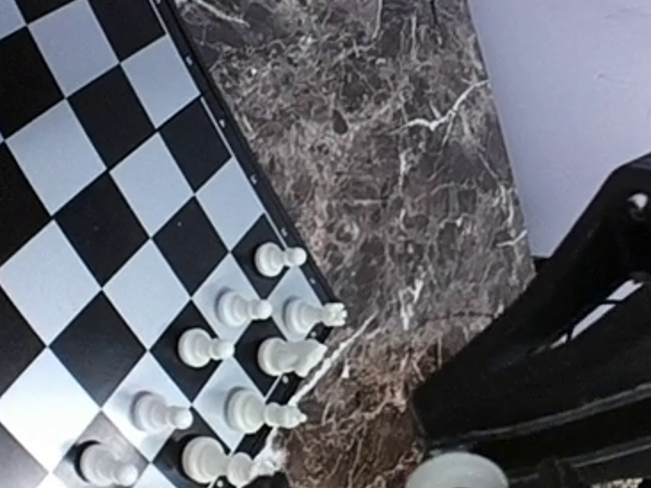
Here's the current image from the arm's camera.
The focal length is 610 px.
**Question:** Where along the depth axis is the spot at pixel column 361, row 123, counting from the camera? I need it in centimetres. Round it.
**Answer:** 40

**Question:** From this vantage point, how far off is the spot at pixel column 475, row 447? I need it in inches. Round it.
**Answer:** 4

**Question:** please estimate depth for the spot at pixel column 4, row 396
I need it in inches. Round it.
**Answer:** 7

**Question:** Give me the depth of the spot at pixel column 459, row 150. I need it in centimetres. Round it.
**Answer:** 53

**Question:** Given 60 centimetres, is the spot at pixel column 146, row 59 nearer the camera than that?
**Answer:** yes

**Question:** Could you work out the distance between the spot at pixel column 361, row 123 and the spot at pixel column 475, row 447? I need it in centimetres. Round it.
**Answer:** 32

